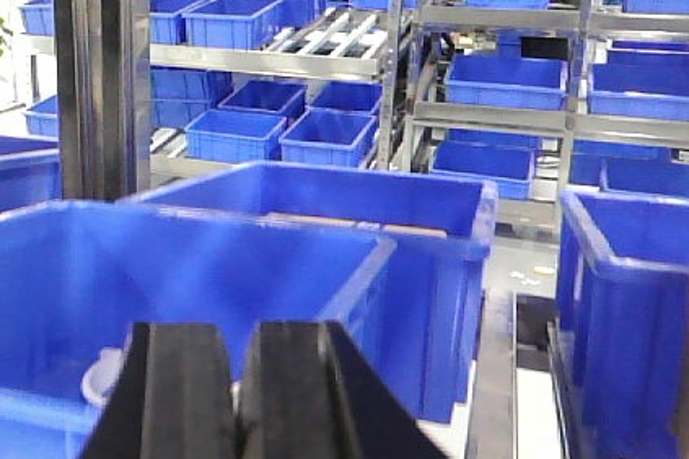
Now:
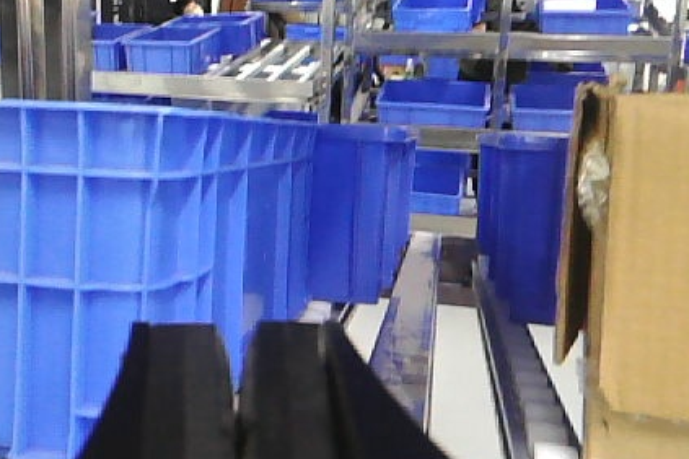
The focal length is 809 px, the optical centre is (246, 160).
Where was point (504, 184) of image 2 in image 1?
[596, 309]
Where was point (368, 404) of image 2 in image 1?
on the gripper
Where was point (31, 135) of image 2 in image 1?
out of view
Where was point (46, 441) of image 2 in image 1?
out of view
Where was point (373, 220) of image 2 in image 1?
[449, 338]
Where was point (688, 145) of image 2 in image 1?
out of view
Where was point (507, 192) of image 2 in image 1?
[600, 318]
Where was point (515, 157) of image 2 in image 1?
[611, 282]
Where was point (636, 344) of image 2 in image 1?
out of view
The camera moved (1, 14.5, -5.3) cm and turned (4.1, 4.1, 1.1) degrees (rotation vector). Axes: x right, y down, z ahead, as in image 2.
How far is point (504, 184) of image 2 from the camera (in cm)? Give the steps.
Same point in image 1: (596, 309)
Lens distortion: small
Without the rotation = (596, 309) rotated by (-4.1, -4.1, -1.1) degrees = (537, 359)
Shift in y = 359 - 184 = 175 px
Pixels from centre = 359 - 160 = 199 px
Depth = (focal length * move down - pixels from centre * move ahead) / shift = (809 * 14.5 - 199 * (-5.3)) / 175 = (11730.5 - (-1054.7)) / 175 = 12785.2 / 175 = 73.1 cm
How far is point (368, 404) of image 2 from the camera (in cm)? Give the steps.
Same point in image 1: it moves with the camera, so can't triangulate
Depth ≈ 9.3 cm
